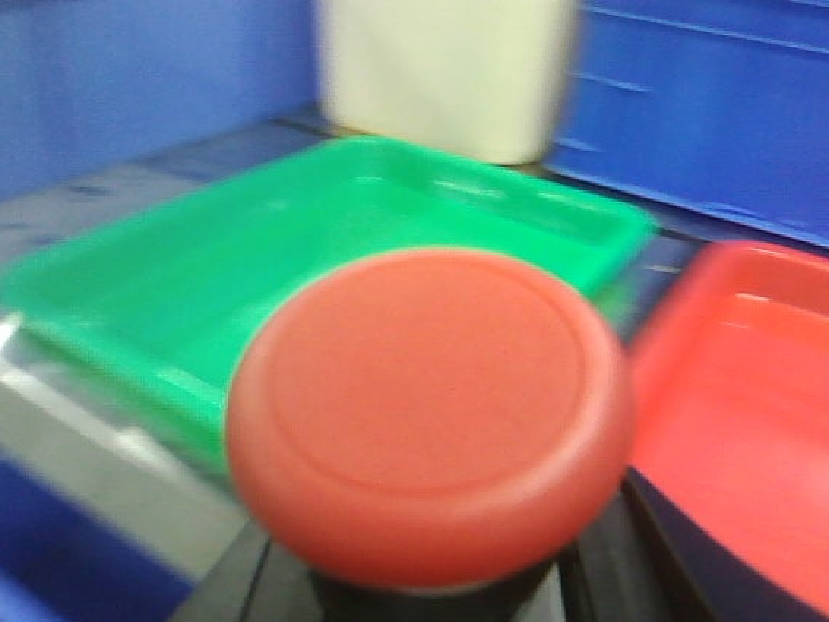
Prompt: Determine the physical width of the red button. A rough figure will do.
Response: 43 mm.

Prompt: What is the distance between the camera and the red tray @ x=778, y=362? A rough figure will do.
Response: 405 mm.

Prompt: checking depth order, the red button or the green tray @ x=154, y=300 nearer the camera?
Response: The red button.

